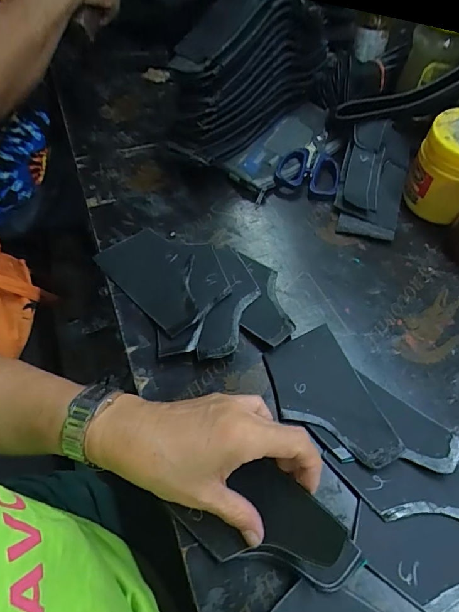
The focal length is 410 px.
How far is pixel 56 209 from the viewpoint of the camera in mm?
747

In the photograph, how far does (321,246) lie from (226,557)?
0.332 metres

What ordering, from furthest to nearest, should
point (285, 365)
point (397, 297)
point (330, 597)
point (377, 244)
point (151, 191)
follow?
1. point (151, 191)
2. point (377, 244)
3. point (397, 297)
4. point (285, 365)
5. point (330, 597)

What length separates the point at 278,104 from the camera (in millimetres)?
554

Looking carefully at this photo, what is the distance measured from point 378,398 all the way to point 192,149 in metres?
0.365

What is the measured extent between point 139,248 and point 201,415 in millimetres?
250

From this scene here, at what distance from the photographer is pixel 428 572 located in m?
0.281

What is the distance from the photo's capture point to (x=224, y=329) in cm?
39.5

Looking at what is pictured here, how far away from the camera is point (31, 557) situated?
0.208 m

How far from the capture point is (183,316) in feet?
1.330

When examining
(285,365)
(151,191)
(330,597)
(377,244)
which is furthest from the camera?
(151,191)

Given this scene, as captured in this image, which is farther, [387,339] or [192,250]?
[192,250]

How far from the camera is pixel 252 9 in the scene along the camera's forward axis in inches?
18.72

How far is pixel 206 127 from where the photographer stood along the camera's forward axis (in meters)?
0.500

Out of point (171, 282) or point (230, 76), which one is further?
point (230, 76)

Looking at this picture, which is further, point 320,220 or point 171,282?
point 320,220

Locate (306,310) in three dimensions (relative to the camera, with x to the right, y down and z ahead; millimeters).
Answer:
(79, 5, 420)

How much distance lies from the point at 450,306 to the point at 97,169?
0.469 metres

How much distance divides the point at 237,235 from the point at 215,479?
299mm

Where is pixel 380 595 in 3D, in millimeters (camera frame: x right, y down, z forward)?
(109, 209, 277)

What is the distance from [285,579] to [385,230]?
0.371 metres

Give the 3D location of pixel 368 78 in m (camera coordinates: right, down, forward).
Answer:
(0.189, -0.307, 0.570)

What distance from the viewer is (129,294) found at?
440 millimetres
